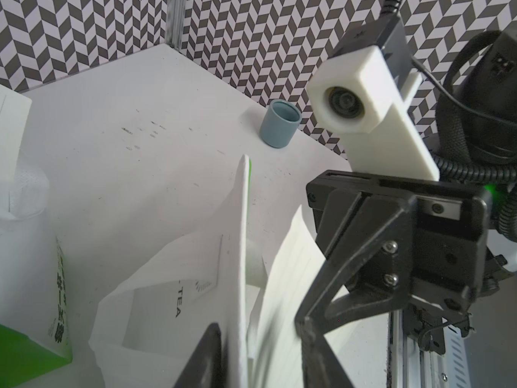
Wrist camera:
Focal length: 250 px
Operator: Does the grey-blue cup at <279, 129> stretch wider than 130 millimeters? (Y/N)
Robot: N.
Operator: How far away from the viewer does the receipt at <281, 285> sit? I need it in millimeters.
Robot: 116 millimeters.
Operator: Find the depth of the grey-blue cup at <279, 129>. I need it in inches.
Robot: 21.1 inches.
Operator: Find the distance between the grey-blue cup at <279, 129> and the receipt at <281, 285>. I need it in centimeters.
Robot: 44.8 centimeters.
